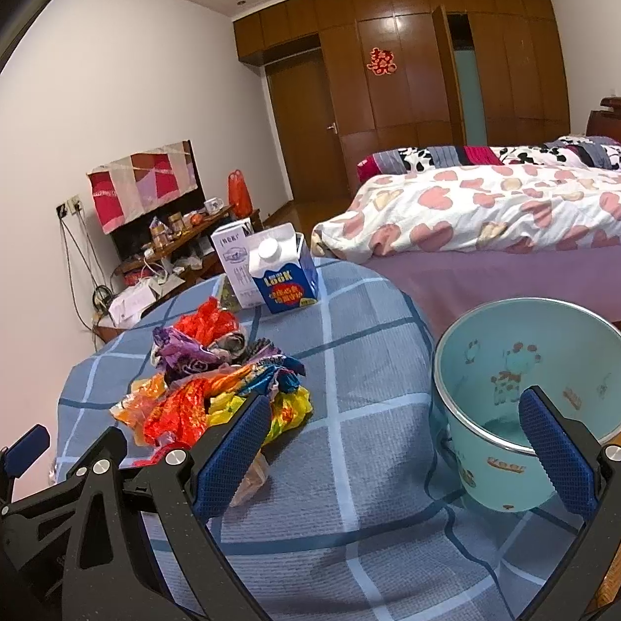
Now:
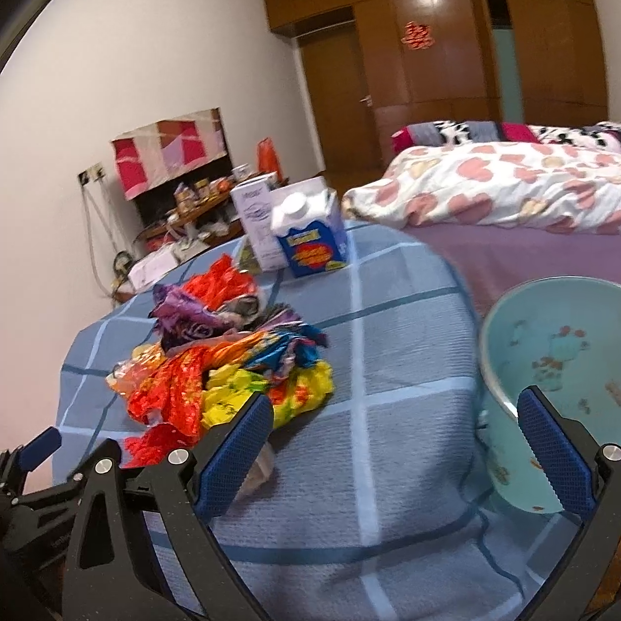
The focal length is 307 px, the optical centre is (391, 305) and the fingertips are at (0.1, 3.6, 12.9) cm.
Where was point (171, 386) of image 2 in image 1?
[180, 412]
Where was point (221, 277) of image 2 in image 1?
[209, 317]
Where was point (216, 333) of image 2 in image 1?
[211, 367]
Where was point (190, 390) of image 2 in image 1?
[196, 415]
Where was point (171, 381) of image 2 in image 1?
[179, 408]
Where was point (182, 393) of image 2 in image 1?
[189, 418]
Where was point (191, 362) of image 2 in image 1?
[194, 392]
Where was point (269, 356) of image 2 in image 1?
[258, 384]
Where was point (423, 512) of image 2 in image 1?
[393, 504]
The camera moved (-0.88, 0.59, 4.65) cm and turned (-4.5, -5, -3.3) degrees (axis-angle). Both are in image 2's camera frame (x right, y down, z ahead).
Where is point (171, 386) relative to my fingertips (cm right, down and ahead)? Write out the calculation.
Same point in image 1: (180, 412)
Lens distortion: too large to triangulate
Depth by eye ≈ 14.2 cm
Right of the camera ≈ -13.0 cm
Down from the camera ≈ 4.8 cm
Offset = (right, down, depth) - fingertips = (-13.0, 4.8, 14.2) - (0.1, 3.6, 12.9) = (-13.1, 1.2, 1.3) cm
Between the fingers? no
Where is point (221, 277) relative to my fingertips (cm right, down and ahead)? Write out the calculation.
Same point in image 1: (209, 317)
Lens distortion: too large to triangulate
Depth by eye ≈ 27.1 cm
Right of the camera ≈ -16.9 cm
Down from the camera ≈ -2.8 cm
Offset = (right, down, depth) - fingertips = (-16.9, -2.8, 27.1) - (0.1, 3.6, 12.9) = (-17.0, -6.4, 14.2) cm
Between the fingers? no
